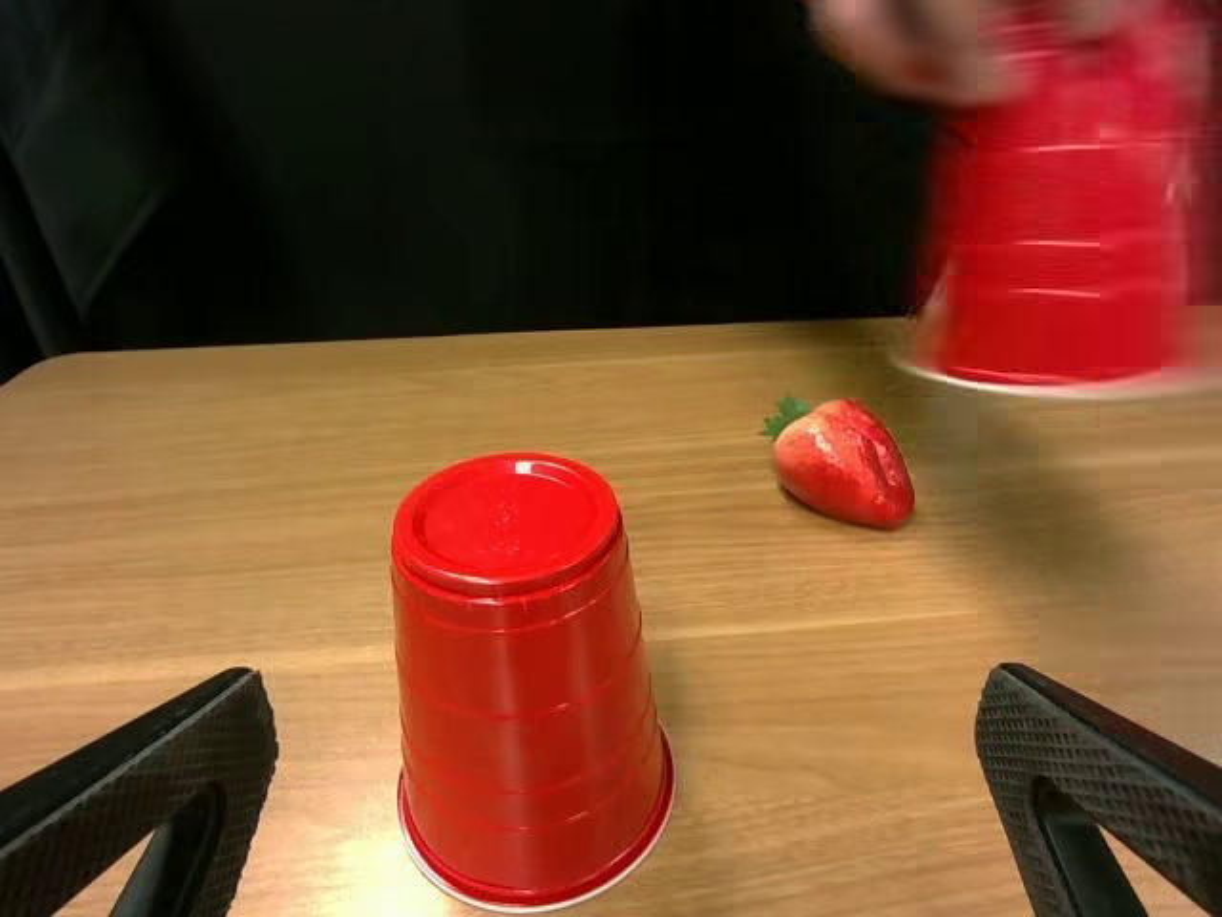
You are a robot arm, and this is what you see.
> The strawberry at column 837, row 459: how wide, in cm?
About 6.5 centimetres.
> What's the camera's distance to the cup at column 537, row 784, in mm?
I'd say 200 millimetres.
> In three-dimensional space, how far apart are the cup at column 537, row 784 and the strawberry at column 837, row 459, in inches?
About 9.1 inches.
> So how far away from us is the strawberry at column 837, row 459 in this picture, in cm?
About 37.0 centimetres.
